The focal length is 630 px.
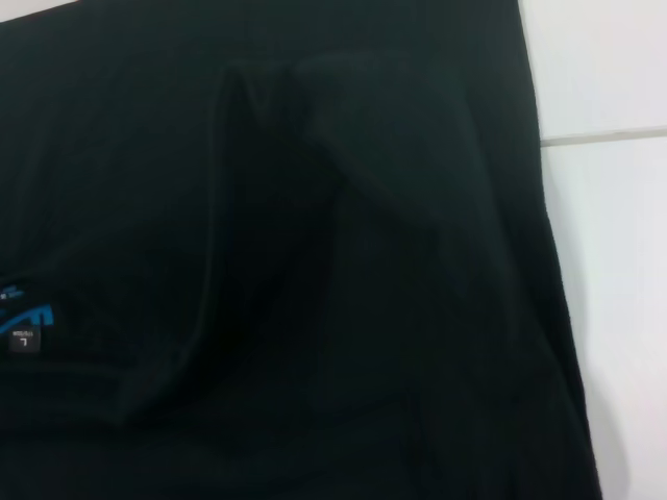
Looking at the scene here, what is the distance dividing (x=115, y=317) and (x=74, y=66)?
200mm

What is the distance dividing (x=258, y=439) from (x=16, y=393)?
0.428 feet

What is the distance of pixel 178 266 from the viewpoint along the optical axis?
1.034 feet

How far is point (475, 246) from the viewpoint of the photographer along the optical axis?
271 mm

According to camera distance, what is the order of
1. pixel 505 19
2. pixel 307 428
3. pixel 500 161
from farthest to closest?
pixel 505 19, pixel 500 161, pixel 307 428

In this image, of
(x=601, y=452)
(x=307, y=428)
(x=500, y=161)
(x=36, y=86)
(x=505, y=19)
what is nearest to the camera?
(x=601, y=452)

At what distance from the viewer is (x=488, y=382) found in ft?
0.790

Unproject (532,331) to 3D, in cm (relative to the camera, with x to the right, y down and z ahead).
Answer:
(7.5, 3.1, 24.7)

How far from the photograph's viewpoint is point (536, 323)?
0.815ft

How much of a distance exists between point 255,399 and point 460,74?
7.51 inches

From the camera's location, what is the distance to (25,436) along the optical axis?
0.289 meters

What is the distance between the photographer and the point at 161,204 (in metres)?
0.342

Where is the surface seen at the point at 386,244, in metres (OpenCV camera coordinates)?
(0.021, -0.004, 0.286)

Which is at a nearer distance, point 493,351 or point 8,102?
point 493,351

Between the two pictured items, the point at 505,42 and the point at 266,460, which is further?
the point at 505,42

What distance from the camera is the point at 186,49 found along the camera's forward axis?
0.398m

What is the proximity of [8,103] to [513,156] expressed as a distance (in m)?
0.329

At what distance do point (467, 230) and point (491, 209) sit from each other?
0.015 meters

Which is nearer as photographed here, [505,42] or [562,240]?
[562,240]

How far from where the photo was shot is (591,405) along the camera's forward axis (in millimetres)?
227

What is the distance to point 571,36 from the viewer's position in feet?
1.053

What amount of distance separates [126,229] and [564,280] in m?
0.222

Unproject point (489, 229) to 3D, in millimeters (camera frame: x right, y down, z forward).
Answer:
(65, -10, 274)
